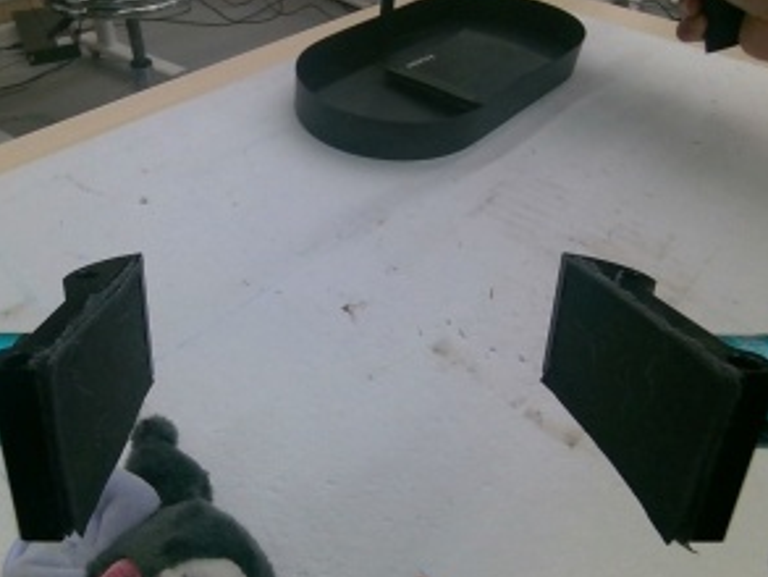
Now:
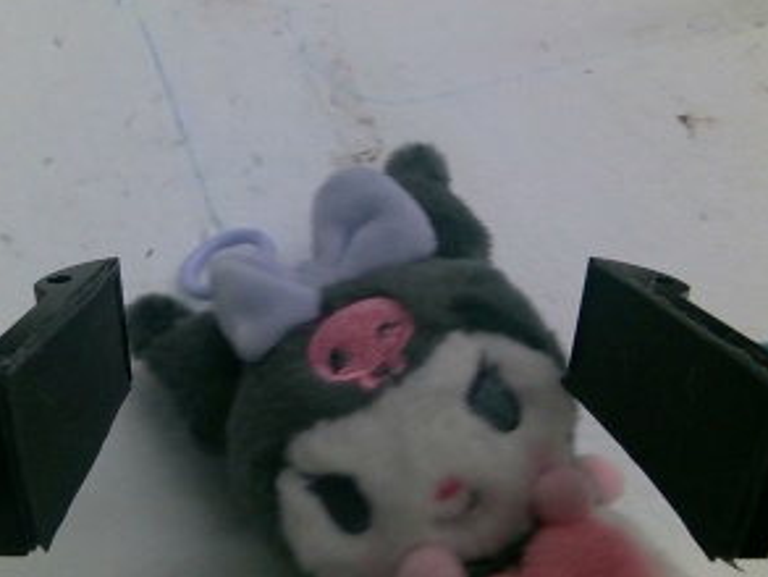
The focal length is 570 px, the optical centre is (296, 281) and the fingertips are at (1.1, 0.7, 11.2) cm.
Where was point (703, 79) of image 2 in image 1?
[353, 274]
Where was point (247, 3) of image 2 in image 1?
[17, 317]
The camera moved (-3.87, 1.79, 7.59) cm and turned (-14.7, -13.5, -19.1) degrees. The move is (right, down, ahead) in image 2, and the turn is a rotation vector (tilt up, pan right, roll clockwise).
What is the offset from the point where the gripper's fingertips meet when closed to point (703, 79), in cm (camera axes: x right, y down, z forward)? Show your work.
Same point in image 1: (353, 274)
Lens distortion: small
Corrected for the turn = (353, 274) rotated by (14.7, 13.5, 19.1) degrees = (522, 167)
Shift in x = 522 - 703 = -181 px
Pixels from centre = 522 - 296 = 226 px
Depth = (focal length * move right - pixels from centre * move ahead) / shift = (570 * (-3.87) - 226 * 7.59) / (-181) = (-2205.9 - 1715.34) / (-181) = -3921.24 / (-181) = 21.7 cm
Right of the camera: about 15.7 cm
Down from the camera: about -7.8 cm
From the fingertips = (right, down, depth) - fingertips = (15.7, -7.8, 21.7) - (1.1, 0.7, 11.2) = (14.6, -8.5, 10.5) cm
Would closing now pinch that exact spot? no
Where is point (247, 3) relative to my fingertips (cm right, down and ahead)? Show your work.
Same point in image 1: (17, 317)
Lens distortion: small
Corrected for the turn = (17, 317) rotated by (14.7, 13.5, 19.1) degrees = (188, 106)
Shift in y = 106 - 3 = 103 px
Pixels from centre = 106 - 281 = -175 px
Depth = (focal length * move down - pixels from centre * move ahead) / shift = (570 * 1.79 - (-175) * 7.59) / 103 = (1020.3 - (-1328.25)) / 103 = 2348.55 / 103 = 22.8 cm
Right of the camera = (x - centre x) * depth / focal length = (247 - 296) * 22.8 / 570 = -2.0 cm
Down from the camera = (y - centre y) * depth / focal length = (3 - 281) * 22.8 / 570 = -11.1 cm
From the fingertips = (right, down, depth) - fingertips = (-2.0, -11.1, 22.8) - (1.1, 0.7, 11.2) = (-3.1, -11.8, 11.6) cm
Would closing now pinch that exact spot? no
